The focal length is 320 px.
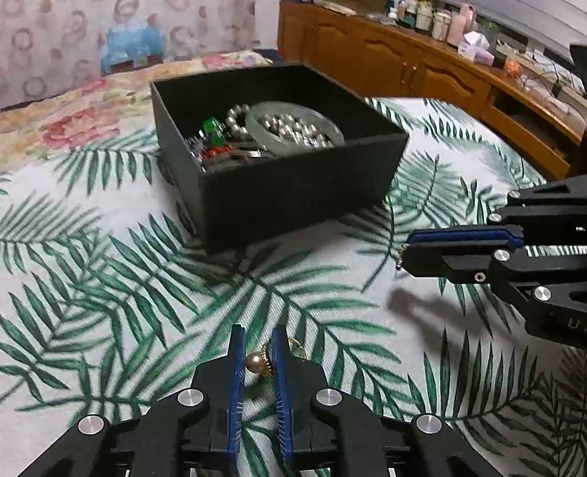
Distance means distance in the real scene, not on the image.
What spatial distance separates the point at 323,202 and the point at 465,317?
0.355 ft

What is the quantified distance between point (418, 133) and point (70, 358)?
1.145 ft

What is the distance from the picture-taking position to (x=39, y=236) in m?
0.161

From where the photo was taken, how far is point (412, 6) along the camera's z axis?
1363 millimetres

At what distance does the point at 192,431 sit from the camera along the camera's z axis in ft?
0.218

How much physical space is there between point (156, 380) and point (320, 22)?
6.493 ft

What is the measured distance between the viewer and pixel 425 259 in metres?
0.144

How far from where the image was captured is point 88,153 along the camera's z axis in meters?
0.221

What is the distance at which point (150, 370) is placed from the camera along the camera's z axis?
0.123 m

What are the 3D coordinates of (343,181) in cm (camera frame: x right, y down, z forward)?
(2.8, -3.2, 17.8)

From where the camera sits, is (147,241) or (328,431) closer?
(328,431)

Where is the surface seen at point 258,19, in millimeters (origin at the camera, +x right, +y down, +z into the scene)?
(-189, -1467, 1796)

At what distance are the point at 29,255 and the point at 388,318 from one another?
0.702 feet

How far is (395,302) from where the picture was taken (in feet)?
0.548

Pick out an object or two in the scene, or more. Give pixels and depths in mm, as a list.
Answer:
- pearl (259, 362): 125 mm
- leaf-print bench (60, 276): 146 mm

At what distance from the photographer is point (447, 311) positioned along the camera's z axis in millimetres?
167

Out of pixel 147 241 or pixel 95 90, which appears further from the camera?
pixel 95 90

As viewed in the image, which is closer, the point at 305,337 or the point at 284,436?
the point at 284,436
